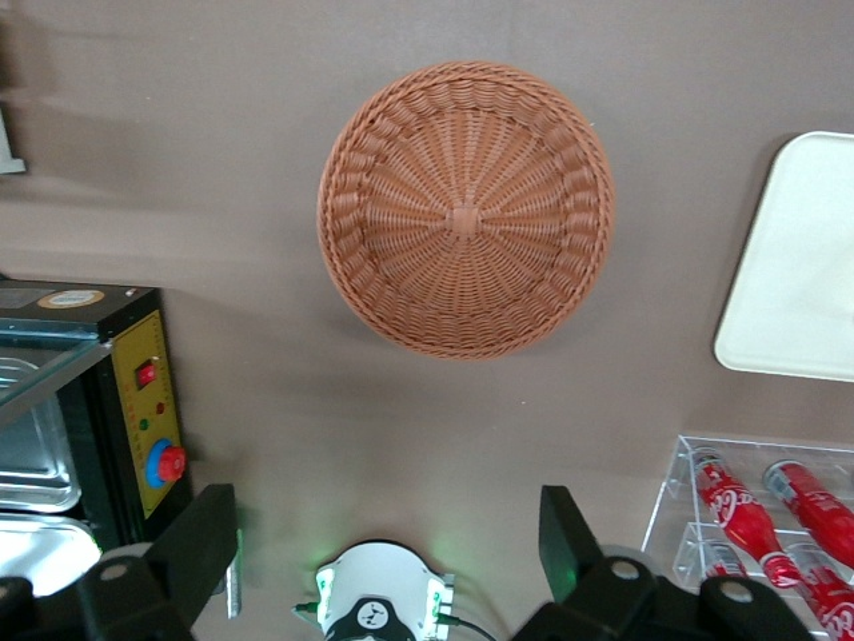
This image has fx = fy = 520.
Is moving up or moving down in the wrist cam view what aims the gripper at the basket at column 465, row 207? Reply in plain English. Direction: up.
How far does the arm still need to advance before the fingertips are even with the basket at column 465, row 207 in m? Reply in plain English. That'd be 0.41 metres.
Left or right of the gripper: the basket at column 465, row 207? Reply in plain English. Right, as far as I can tell.
